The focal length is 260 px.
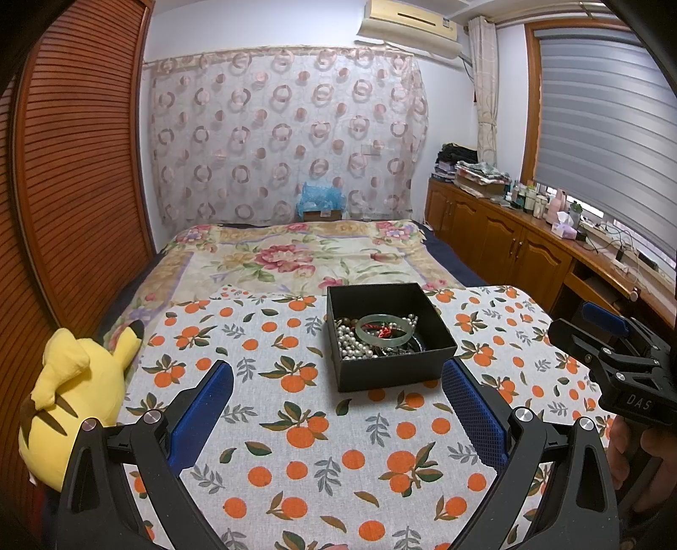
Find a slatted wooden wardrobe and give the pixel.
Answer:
(76, 178)

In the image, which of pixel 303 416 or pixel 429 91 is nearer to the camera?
pixel 303 416

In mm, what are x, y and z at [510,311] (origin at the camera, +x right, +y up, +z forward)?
(312, -42, 397)

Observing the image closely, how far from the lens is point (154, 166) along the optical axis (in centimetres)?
155.6

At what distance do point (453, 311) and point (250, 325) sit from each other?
314 mm

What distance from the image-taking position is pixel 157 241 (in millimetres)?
1893

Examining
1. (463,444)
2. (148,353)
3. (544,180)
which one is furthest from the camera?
(544,180)

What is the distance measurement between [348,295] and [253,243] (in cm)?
103.7

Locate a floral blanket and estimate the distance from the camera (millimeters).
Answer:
(296, 254), 1169 millimeters

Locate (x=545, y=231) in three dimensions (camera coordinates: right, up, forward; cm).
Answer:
(113.2, 31.2, 107.0)

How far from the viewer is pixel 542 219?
1273 millimetres

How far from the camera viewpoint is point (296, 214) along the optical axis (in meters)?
2.08

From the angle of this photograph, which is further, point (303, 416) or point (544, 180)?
point (544, 180)

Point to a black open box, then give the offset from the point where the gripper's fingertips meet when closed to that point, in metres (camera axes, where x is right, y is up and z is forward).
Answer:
(396,368), offset (0.059, -0.047, 0.122)

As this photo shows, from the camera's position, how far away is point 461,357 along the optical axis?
310 millimetres

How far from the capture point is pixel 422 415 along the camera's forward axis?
0.797ft

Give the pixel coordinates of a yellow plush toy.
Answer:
[81, 394]

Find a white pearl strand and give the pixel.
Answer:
(349, 339)

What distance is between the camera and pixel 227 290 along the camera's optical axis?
2.865 feet

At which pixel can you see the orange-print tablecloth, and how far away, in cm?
[322,444], 21.5 cm

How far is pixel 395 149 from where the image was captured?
1.90 m

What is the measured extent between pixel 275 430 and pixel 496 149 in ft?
7.76

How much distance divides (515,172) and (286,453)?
223.0 cm
